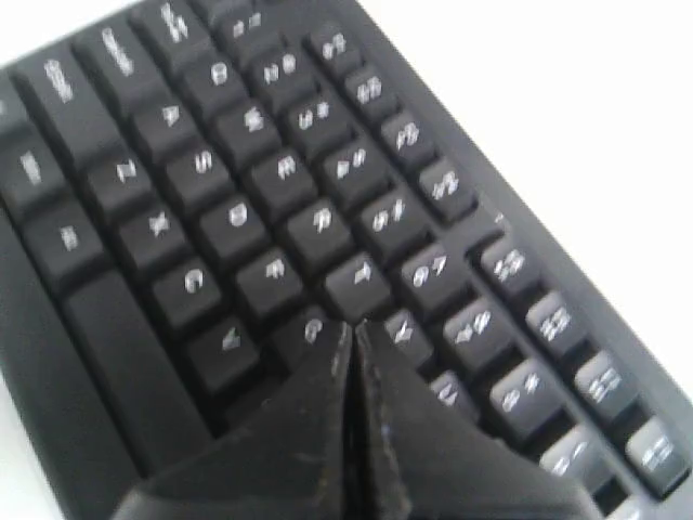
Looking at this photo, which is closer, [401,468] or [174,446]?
[401,468]

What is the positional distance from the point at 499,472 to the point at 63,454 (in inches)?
4.57

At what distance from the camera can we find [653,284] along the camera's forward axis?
176 mm

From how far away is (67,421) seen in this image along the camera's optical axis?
0.133 meters

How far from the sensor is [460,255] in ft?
0.495

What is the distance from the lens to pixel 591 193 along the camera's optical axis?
0.186 meters

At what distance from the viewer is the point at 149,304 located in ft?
0.461

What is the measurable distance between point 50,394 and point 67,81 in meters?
0.089

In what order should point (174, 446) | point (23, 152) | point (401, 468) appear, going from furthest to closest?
point (23, 152), point (174, 446), point (401, 468)

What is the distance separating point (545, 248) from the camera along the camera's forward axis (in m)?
0.153

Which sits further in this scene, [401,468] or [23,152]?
[23,152]

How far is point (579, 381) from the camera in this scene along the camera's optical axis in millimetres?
137

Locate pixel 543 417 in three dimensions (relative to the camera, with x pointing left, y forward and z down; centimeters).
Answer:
(-4.9, 13.4, 4.5)

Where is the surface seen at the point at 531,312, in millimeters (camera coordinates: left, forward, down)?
(-49, 142, 20)

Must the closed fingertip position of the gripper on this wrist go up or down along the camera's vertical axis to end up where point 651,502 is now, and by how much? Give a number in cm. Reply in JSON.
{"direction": "down", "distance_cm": 3.0}

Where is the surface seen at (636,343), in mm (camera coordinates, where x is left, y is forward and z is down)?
(-78, 145, 28)

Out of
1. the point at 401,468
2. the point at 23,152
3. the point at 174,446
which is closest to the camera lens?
the point at 401,468

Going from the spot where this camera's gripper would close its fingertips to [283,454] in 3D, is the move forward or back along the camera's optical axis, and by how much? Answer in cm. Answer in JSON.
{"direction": "back", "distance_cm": 5.6}

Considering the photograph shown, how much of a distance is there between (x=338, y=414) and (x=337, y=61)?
121mm

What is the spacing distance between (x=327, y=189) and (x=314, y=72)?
4.0 centimetres

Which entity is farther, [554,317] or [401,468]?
[554,317]

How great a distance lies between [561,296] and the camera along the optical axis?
0.485ft

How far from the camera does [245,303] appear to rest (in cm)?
14.1

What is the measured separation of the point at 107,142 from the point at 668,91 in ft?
0.653

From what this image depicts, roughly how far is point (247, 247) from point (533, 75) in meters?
0.129

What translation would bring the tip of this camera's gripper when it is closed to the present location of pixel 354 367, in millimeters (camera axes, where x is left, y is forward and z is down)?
(0, -19, -9)

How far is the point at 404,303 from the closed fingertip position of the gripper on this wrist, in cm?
3.3
